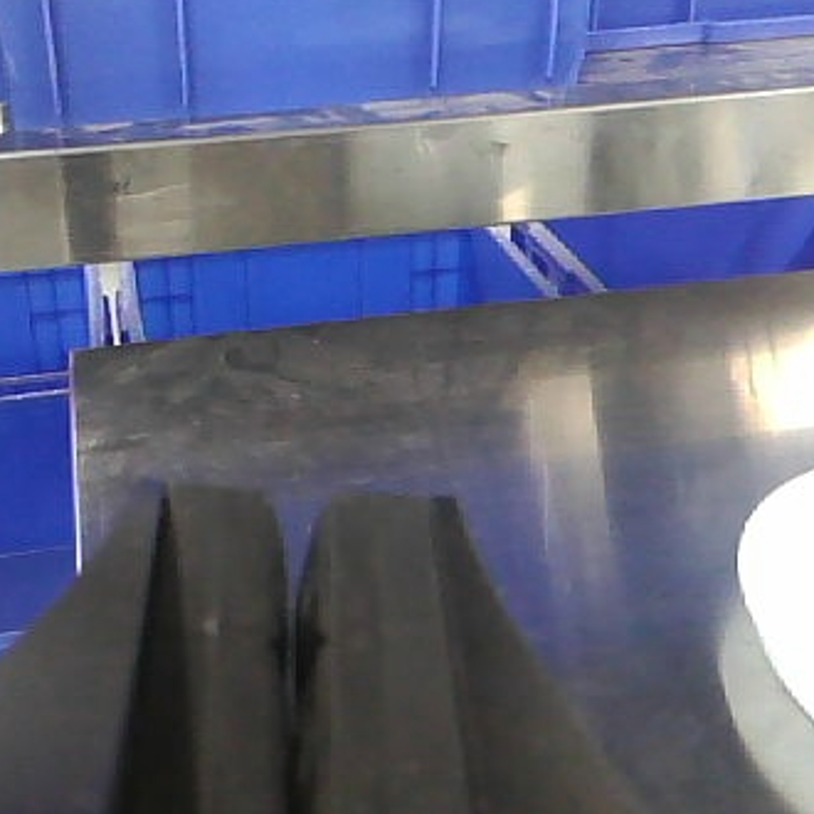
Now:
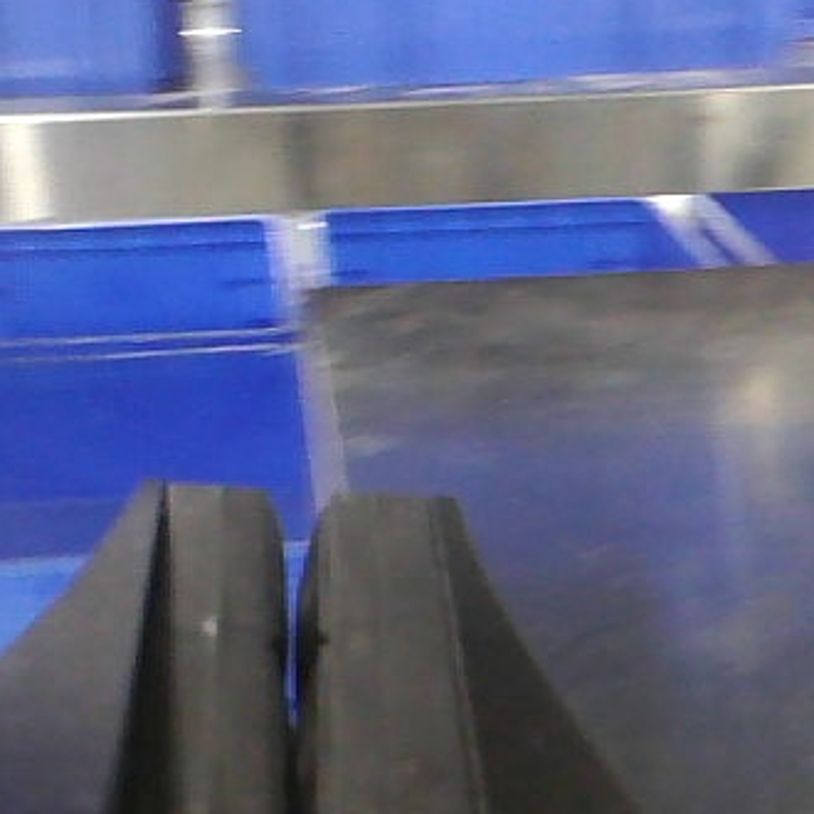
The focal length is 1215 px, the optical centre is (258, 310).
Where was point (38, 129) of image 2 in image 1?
out of view
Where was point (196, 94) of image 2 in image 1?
out of view
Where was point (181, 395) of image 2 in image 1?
out of view
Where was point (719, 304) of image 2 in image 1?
[531, 342]
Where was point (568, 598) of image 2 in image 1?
hidden
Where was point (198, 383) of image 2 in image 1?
out of view
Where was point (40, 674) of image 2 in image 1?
on the gripper
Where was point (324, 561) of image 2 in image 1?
on the gripper
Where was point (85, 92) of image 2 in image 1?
out of view
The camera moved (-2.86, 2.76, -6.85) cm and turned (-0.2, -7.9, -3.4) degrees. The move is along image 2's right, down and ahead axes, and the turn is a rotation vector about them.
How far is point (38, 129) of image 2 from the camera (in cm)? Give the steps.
Same point in image 1: out of view, so can't triangulate
Estimated depth: about 64.8 cm
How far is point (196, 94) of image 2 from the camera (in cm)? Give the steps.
Same point in image 1: out of view, so can't triangulate
Estimated depth: about 68.1 cm
